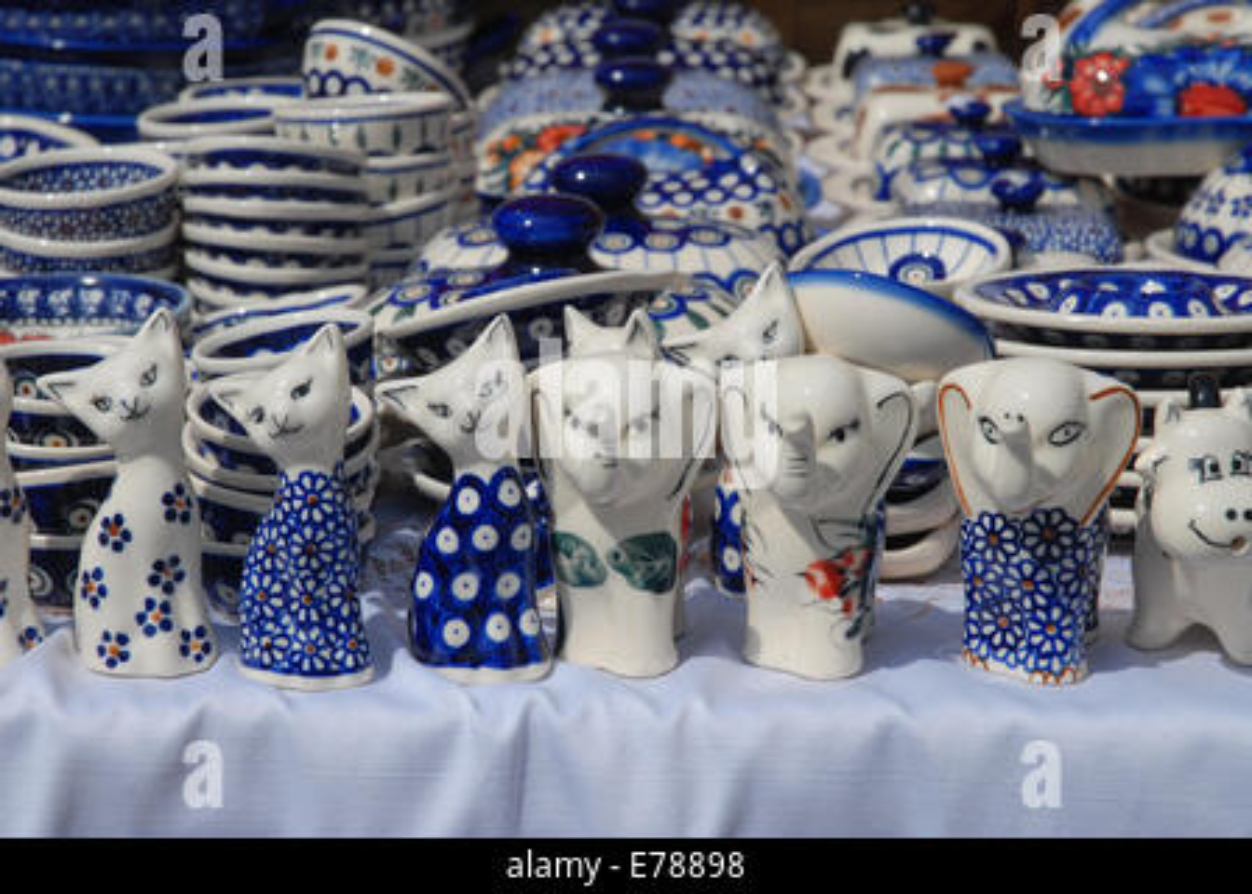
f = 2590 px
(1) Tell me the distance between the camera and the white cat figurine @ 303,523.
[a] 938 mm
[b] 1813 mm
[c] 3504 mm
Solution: a
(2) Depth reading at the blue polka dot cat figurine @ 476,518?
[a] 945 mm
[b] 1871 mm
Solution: a
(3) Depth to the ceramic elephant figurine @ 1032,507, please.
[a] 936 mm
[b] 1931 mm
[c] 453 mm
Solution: a
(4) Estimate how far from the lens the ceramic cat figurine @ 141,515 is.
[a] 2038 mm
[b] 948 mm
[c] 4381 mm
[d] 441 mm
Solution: b
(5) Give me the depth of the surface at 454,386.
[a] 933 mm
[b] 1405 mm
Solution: a
